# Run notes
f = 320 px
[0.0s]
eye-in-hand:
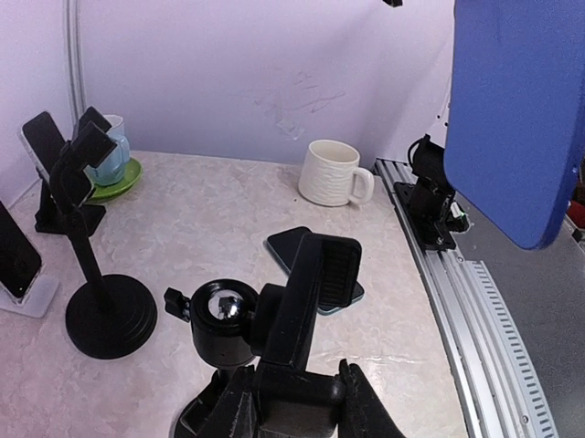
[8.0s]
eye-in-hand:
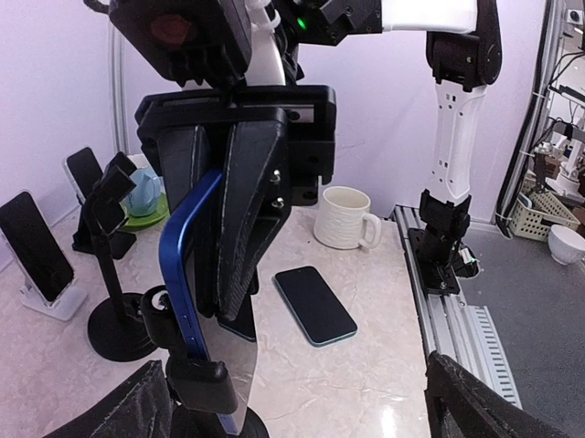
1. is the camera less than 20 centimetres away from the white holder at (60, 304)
no
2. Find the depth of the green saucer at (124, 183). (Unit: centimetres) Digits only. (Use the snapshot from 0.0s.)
51.6
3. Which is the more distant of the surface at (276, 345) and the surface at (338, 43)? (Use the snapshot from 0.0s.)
surface at (338, 43)
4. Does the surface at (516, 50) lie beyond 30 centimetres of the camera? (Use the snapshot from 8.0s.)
yes
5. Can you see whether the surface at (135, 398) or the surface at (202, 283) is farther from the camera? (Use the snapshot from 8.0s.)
surface at (202, 283)
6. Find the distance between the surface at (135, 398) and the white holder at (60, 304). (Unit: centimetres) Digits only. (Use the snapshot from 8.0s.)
43.3
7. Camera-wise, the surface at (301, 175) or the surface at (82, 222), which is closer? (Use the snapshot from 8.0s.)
surface at (301, 175)
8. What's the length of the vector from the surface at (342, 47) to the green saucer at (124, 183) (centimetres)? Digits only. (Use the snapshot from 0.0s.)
49.8
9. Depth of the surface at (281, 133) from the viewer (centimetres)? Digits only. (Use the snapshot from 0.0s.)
70.9
